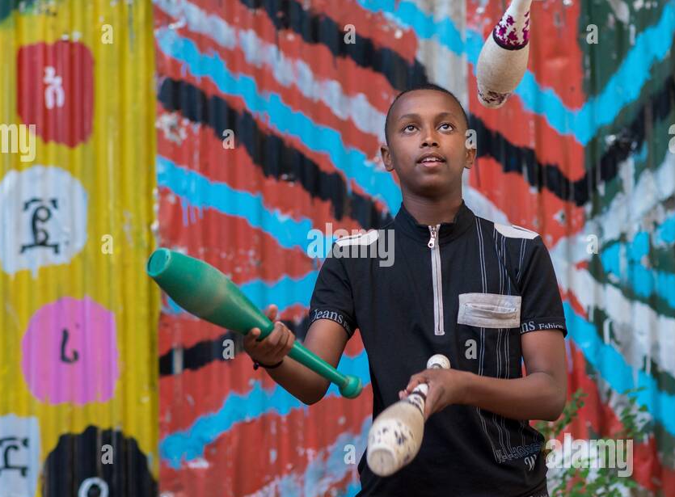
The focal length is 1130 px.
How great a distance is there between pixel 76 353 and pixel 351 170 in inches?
59.1

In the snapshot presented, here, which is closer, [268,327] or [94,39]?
[268,327]

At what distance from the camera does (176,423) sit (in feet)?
16.6

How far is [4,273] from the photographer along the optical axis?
205 inches

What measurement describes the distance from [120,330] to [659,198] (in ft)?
8.21

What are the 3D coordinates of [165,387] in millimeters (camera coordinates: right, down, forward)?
(-774, 625, 5091)

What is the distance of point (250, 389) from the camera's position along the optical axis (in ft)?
16.6

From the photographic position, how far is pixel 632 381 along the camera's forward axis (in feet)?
16.4

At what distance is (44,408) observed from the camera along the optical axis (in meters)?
5.11

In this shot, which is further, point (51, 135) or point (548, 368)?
point (51, 135)

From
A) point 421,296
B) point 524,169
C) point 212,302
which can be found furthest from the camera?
point 524,169

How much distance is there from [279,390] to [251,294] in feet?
1.48

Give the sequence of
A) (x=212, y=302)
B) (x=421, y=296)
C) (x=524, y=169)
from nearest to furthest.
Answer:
(x=212, y=302), (x=421, y=296), (x=524, y=169)

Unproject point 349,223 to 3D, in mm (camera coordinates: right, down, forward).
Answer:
(55, -113, 5134)

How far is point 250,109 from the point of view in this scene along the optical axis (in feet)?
17.1

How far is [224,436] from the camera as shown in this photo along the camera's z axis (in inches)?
199

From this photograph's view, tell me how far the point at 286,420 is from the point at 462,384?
10.2 feet

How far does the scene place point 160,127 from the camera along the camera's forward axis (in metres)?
5.22

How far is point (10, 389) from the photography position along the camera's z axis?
5138 millimetres

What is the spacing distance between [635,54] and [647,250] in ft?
2.91

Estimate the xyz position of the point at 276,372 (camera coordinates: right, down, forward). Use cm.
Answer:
(-12, 24, 221)

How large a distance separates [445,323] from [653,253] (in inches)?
118

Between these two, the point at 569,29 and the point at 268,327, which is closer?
the point at 268,327
